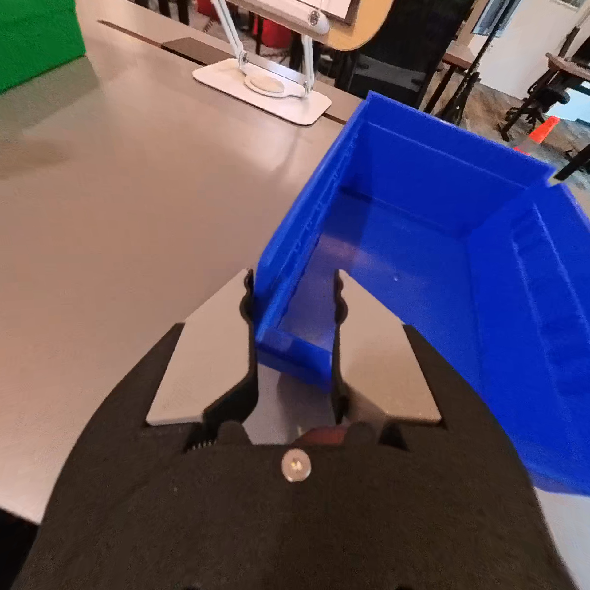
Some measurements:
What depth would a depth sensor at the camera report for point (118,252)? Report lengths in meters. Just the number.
0.208
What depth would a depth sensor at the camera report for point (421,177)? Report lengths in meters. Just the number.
0.294
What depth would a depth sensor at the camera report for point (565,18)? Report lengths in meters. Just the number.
3.931
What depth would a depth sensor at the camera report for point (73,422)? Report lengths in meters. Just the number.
0.142
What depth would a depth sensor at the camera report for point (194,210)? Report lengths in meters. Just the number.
0.255
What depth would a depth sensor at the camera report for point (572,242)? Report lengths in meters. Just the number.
0.198
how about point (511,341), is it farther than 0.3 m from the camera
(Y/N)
N
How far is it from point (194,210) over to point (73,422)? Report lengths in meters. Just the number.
0.197
